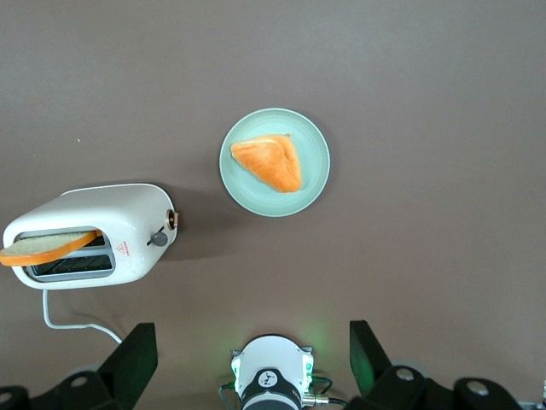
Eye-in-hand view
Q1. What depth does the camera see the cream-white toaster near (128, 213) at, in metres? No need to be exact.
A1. The cream-white toaster near (128, 213) lies at roughly 0.50 metres from the camera.

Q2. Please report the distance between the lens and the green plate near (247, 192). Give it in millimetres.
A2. The camera is separated from the green plate near (247, 192) by 627 millimetres.

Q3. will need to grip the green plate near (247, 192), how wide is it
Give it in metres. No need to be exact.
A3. Width-wise, the green plate near (247, 192) comes in at 0.20 metres.

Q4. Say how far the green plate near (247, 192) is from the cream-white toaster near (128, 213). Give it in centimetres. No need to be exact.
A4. The Euclidean distance from the green plate near (247, 192) to the cream-white toaster near (128, 213) measures 22 centimetres.

